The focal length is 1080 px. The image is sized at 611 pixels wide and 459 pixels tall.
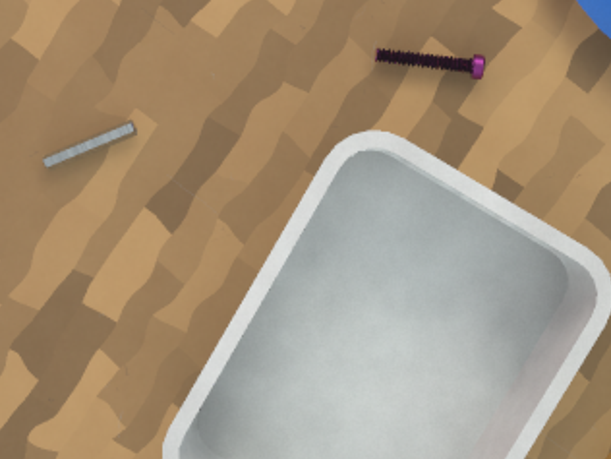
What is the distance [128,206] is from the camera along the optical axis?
0.421 m

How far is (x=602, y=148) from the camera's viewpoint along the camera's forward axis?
41.3 centimetres

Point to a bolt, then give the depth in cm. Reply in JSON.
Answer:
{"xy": [436, 61], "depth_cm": 40.7}

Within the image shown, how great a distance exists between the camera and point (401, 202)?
1.358 ft

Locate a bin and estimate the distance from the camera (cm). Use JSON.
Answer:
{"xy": [387, 372], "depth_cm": 41.8}

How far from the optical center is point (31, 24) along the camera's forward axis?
41.8 cm

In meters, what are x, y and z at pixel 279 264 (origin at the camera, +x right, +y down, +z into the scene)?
(-0.009, 0.012, 0.368)

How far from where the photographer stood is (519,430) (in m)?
0.372

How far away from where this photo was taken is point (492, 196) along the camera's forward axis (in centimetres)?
36.5

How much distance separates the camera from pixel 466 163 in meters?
0.415

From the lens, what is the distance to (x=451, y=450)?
0.419m
